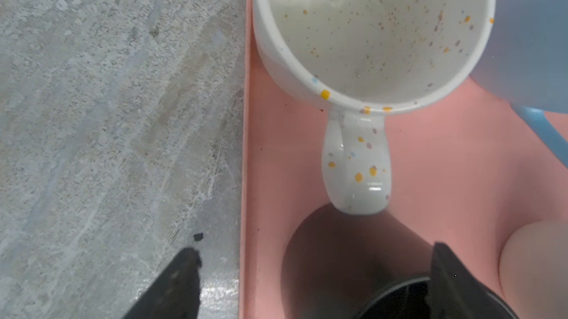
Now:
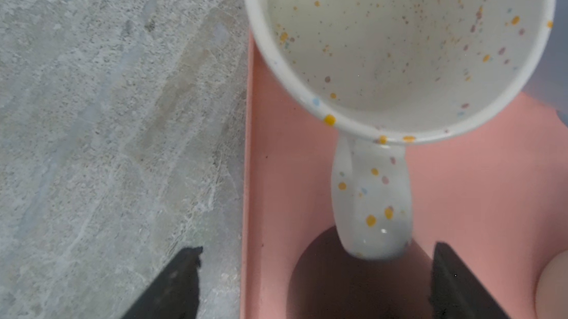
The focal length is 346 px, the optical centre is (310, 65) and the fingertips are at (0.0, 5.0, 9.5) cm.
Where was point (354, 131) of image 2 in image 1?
[344, 104]
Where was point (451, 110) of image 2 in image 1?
[419, 89]
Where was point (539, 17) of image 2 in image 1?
[484, 15]
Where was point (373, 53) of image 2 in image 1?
[354, 55]
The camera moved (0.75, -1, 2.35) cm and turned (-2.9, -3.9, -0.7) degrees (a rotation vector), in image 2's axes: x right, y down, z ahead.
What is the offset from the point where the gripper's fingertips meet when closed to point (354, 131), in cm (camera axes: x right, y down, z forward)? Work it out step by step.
In image 1: (344, 104)
Lens distortion: small
Without the rotation = (344, 104) rotated by (2.9, 3.9, 0.7) degrees = (367, 87)
Parallax in y = 87 − 131 = -44 px
Pixels from centre = 87 − 65 = 22 px
Depth = (focal length × move down − pixels from centre × move ahead) / parallax = (346 × (-1) − 22 × 2.35) / (-44) = (-346 − 51.7) / (-44) = -397.7 / (-44) = 9.0 cm
Right of the camera = (x − centre x) × depth / focal length = (354 − 310) × 9.0 / 346 = 1.1 cm
Down from the camera = (y − centre y) × depth / focal length = (131 − 65) × 9.0 / 346 = 1.7 cm
Offset = (right, down, depth) − fingertips = (1.1, 1.7, 9.0) − (0.0, 5.0, 9.5) = (1.1, -3.3, -0.5) cm
Between the fingers? no
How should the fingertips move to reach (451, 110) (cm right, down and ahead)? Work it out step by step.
In image 1: (419, 89)
Lens distortion: small
Without the rotation = (419, 89) rotated by (2.9, 3.9, 0.7) degrees = (445, 73)
Parallax in y = 73 − 110 = -37 px
Pixels from centre = 73 − 65 = 8 px
Depth = (focal length × move down − pixels from centre × move ahead) / parallax = (346 × (-1) − 8 × 2.35) / (-37) = (-346 − 18.8) / (-37) = -364.8 / (-37) = 9.9 cm
Right of the camera = (x − centre x) × depth / focal length = (451 − 310) × 9.9 / 346 = 4.0 cm
Down from the camera = (y − centre y) × depth / focal length = (110 − 65) × 9.9 / 346 = 1.3 cm
Offset = (right, down, depth) − fingertips = (4.0, 1.3, 9.9) − (0.0, 5.0, 9.5) = (4.0, -3.7, 0.4) cm
Between the fingers? no
